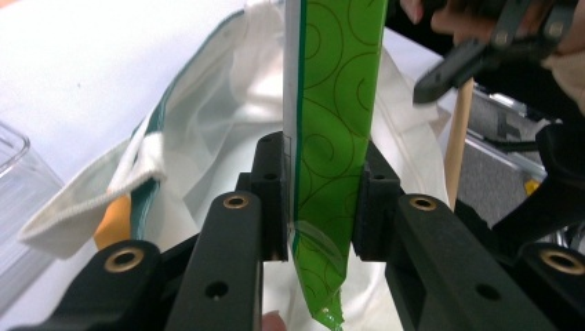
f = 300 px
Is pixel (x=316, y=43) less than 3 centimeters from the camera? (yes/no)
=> no
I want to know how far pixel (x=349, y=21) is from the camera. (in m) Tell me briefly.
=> Seen from the camera, pixel (x=349, y=21) lies at a depth of 0.074 meters.
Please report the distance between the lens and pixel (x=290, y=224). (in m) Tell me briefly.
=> The range from the camera to pixel (x=290, y=224) is 0.099 meters.
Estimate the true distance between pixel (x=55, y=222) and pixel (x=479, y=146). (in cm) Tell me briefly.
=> As the crow flies, pixel (x=55, y=222) to pixel (x=479, y=146) is 149.1 centimeters.
